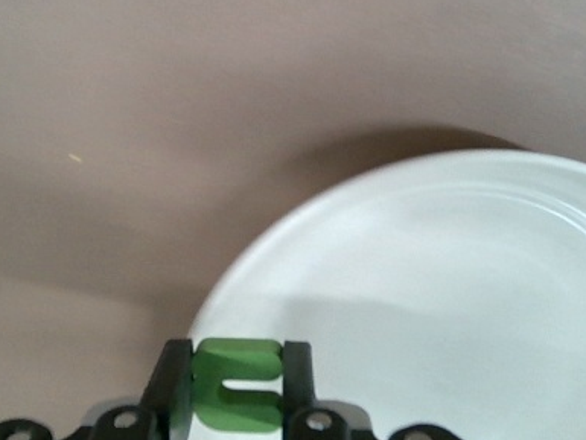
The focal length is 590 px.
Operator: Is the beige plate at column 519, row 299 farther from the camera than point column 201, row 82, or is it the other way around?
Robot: The beige plate at column 519, row 299
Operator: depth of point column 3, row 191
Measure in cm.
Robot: Roughly 20.1 cm
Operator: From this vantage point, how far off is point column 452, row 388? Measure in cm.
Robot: Roughly 23.5 cm
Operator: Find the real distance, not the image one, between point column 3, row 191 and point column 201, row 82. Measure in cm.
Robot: Roughly 7.9 cm
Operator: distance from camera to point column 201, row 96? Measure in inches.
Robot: Roughly 7.5 in
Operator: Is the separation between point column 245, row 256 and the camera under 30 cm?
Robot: Yes
